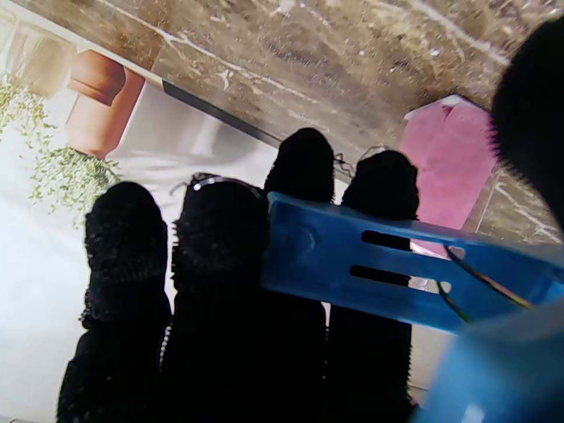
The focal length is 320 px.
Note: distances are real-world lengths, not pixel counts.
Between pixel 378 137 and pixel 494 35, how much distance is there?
19.6cm

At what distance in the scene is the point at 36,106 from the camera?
1.641 ft

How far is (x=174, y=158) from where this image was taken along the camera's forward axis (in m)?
0.581

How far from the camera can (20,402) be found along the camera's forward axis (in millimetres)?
544

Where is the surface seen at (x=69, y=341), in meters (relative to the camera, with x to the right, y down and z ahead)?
(-0.376, 0.230, 0.560)

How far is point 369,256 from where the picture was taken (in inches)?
3.66

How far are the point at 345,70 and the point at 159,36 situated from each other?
21.1 centimetres

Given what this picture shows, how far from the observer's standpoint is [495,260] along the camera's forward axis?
3.56 inches

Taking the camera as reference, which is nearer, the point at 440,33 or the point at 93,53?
the point at 440,33

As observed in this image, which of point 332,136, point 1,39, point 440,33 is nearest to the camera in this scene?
point 440,33

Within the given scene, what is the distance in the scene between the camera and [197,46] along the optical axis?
1.028 feet

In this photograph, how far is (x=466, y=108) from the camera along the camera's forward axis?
0.697ft

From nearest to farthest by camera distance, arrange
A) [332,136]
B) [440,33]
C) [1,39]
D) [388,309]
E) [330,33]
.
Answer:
[388,309] < [440,33] < [330,33] < [332,136] < [1,39]

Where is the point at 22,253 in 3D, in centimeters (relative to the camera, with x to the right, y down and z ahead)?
(-42.9, 6.9, 52.2)

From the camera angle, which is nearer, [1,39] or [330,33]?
[330,33]

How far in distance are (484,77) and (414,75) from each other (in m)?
0.042

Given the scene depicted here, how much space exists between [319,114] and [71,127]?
0.422 meters

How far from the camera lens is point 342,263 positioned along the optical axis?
93 mm

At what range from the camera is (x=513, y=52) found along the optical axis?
158 mm

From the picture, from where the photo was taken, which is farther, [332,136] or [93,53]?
[93,53]

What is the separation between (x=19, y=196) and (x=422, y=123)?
1.949ft

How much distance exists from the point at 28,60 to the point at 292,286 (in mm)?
618

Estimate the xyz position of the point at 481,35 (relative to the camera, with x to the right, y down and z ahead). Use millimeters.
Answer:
(98, -86, 157)
